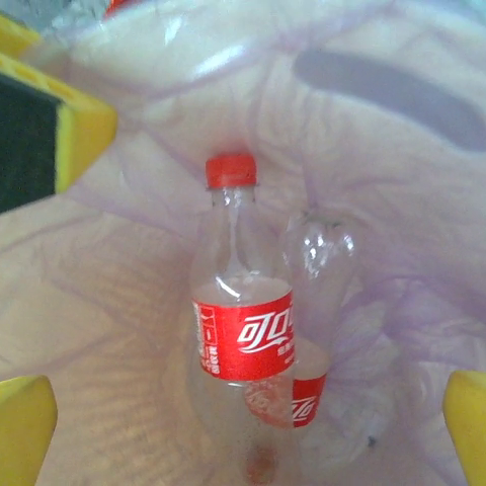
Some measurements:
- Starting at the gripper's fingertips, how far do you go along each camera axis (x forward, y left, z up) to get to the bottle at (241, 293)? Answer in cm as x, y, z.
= (13.8, 0.4, 0.6)
